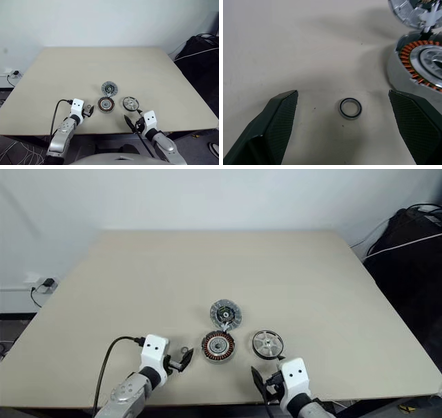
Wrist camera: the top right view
- depth reading for the spot at [379, 65]: 0.13 m
- depth reading for the spot at [355, 123]: 0.09 m
- depth reading for the spot at [429, 19]: 0.11 m
- depth reading for the spot at [374, 115]: 0.10 m
- depth reading for the spot at [395, 54]: 0.10 m
